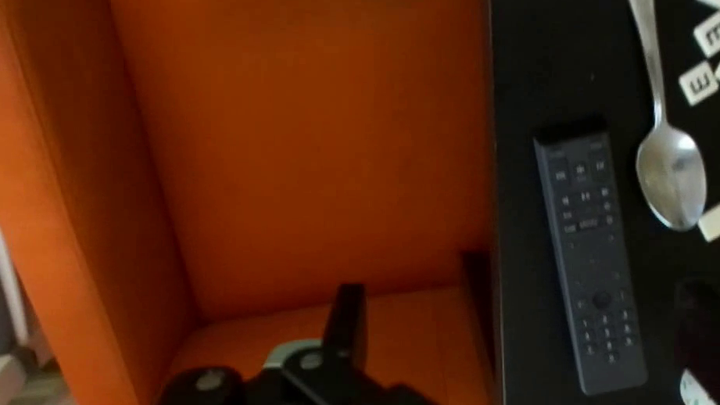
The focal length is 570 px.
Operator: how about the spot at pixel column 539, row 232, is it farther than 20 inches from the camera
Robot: no
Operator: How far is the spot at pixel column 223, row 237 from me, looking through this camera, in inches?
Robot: 34.7 inches.
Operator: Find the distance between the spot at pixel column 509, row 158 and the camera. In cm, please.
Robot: 36.9 centimetres, roughly.
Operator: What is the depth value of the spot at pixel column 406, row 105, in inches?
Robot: 31.6 inches.
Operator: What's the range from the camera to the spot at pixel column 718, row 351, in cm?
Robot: 12.8 centimetres.
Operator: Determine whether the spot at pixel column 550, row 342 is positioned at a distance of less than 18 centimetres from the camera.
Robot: no
